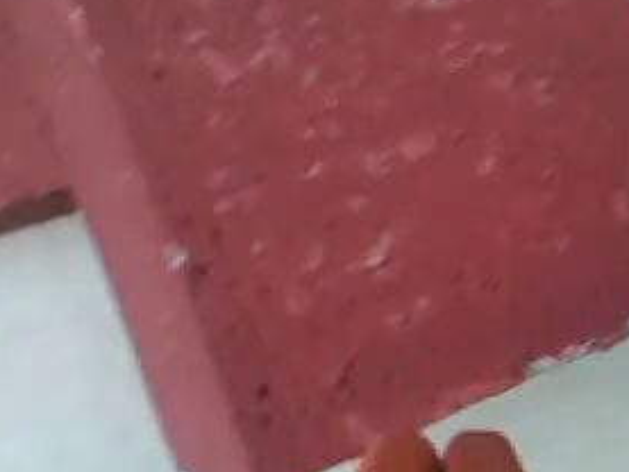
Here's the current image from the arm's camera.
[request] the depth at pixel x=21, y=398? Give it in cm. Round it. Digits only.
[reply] 28
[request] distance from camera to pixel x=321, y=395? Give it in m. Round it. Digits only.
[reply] 0.19
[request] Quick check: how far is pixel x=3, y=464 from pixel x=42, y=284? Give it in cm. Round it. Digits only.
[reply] 4
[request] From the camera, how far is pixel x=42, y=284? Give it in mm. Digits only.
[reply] 281
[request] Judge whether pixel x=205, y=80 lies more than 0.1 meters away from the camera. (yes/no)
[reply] Yes.
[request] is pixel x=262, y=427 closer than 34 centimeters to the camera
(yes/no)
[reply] Yes.
